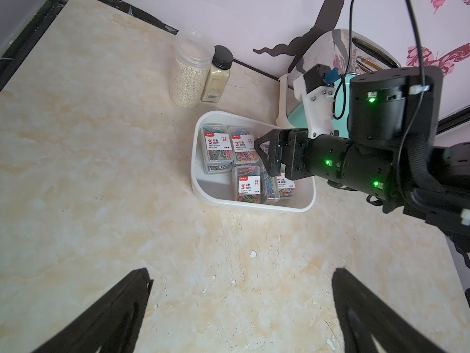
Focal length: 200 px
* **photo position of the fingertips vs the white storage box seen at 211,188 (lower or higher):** lower
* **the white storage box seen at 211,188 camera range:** 0.369 m
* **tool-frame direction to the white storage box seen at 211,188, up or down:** down
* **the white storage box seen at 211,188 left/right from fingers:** left 0.045 m
